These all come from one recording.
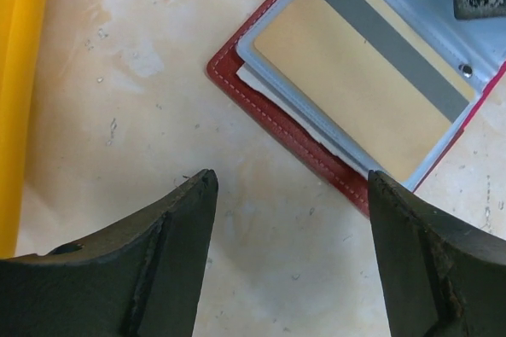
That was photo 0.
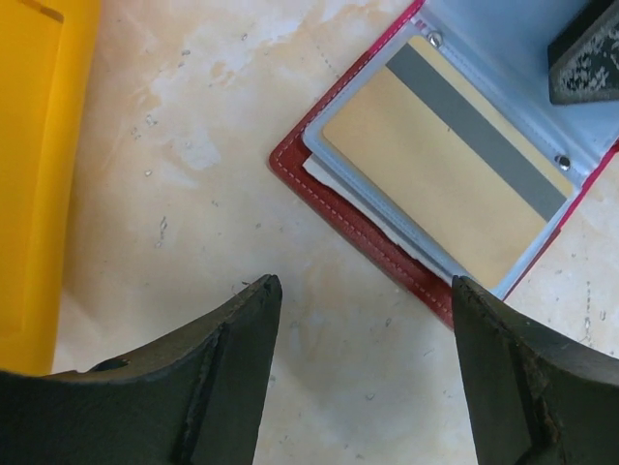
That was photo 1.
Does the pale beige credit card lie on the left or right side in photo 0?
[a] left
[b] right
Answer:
b
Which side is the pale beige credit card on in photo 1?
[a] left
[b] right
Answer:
b
